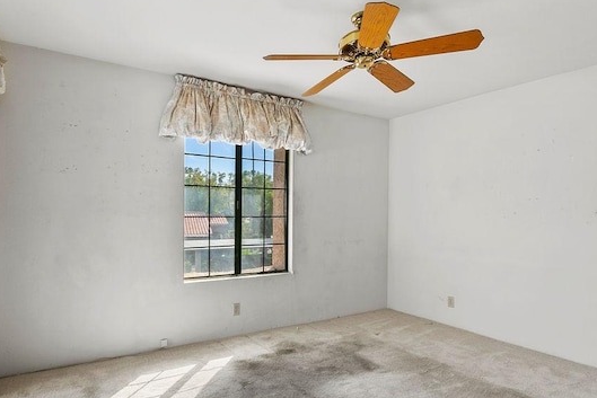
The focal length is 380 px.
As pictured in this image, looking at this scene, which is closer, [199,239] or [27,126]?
[27,126]

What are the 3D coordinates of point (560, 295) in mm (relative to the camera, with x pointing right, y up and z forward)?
(2360, -881, 3562)

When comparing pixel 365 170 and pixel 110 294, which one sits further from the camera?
pixel 365 170

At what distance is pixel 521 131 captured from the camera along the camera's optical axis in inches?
152

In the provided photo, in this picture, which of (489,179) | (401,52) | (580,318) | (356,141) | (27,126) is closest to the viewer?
(401,52)

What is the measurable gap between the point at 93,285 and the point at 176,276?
2.32 ft

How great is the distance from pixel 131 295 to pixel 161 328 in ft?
1.39

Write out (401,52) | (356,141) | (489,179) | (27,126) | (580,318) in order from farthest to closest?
(356,141) → (489,179) → (580,318) → (27,126) → (401,52)

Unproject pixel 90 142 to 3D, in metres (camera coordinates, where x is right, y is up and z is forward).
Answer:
(-1.74, 0.47, 3.08)

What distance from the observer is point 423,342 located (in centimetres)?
382

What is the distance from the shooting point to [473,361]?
3.36 meters

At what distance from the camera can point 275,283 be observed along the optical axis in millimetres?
4122

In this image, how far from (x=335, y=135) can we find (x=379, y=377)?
2.75 m

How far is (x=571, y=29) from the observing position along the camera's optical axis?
2.77 meters

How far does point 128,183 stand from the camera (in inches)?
127

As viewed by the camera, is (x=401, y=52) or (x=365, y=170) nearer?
(x=401, y=52)

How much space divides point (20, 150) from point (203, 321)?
214 cm

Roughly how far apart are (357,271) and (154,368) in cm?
270

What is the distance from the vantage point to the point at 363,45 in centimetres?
215

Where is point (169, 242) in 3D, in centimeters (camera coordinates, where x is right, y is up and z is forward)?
(-119, -41, 343)

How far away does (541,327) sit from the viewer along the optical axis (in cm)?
367

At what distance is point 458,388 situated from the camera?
2829 millimetres

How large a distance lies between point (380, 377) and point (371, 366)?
0.19m
